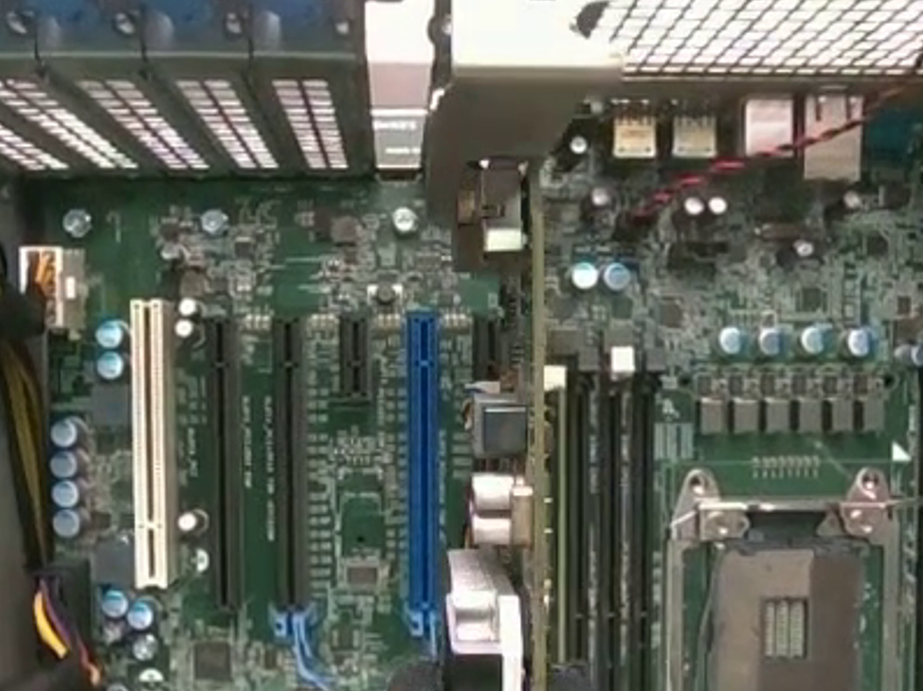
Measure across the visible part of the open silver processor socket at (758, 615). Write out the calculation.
Physical size ≈ 7.7 cm
Edges: (665, 617), (897, 614)
Size in pixels = √((897 - 665)² + (617 - 614)²) = 232 px
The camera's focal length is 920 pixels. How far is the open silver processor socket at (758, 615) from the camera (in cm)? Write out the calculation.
Distance = focal length × physical size / size in pixels = 920 × 7.7 / 232 = 30.5 cm
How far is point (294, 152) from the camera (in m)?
0.250
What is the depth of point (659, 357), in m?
0.270
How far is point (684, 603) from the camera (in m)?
0.290
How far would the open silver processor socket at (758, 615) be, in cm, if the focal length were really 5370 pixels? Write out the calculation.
Distance = focal length × physical size / size in pixels = 5370 × 7.7 / 232 = 178.2 cm
